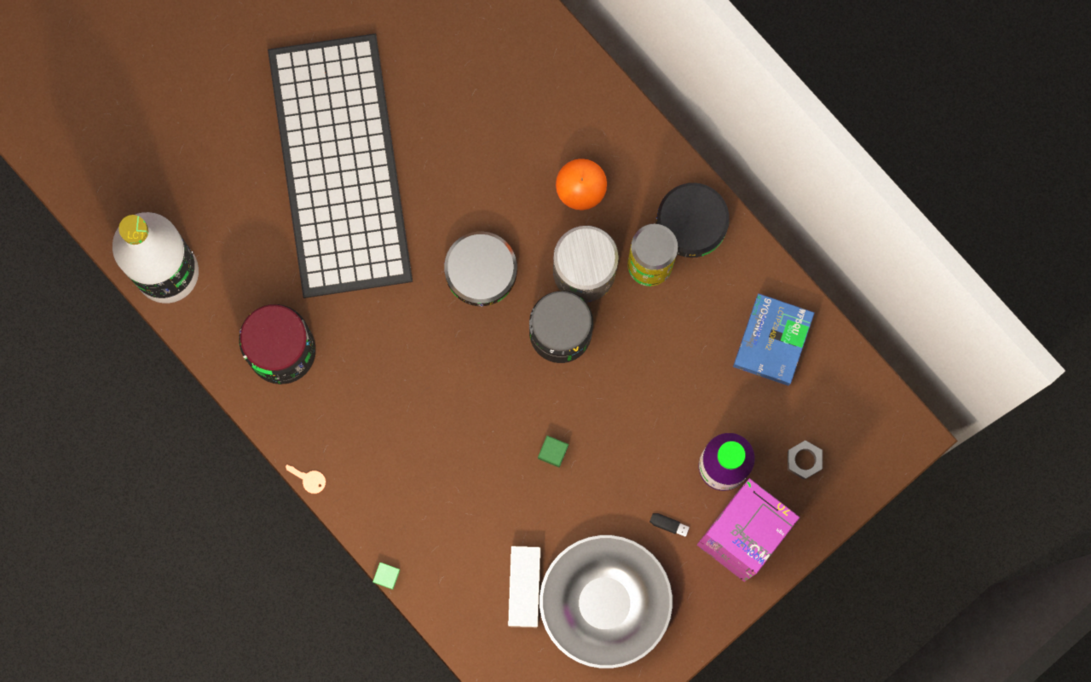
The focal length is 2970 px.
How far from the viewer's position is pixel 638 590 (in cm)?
345.4

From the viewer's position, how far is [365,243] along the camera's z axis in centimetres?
349.4

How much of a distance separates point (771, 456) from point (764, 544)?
0.744 ft

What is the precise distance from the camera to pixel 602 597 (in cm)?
345.4

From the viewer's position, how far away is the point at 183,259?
11.029 ft

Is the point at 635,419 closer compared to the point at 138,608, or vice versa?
the point at 635,419

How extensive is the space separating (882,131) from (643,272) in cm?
88.3

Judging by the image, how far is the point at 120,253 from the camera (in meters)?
3.297

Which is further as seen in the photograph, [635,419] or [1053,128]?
[1053,128]

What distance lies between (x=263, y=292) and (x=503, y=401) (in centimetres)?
31.1

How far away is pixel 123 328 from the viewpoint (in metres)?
4.145

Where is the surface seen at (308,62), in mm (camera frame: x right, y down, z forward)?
(-282, -330, 3525)

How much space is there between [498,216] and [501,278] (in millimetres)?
86

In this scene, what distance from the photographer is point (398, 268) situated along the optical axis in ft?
11.451

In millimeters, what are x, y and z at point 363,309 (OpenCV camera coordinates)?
(-214, -37, 3501)

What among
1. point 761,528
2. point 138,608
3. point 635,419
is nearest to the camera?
point 761,528

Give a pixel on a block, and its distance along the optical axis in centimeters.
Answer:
[524, 586], 341.9 centimeters

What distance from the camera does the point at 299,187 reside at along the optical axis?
3.502 metres
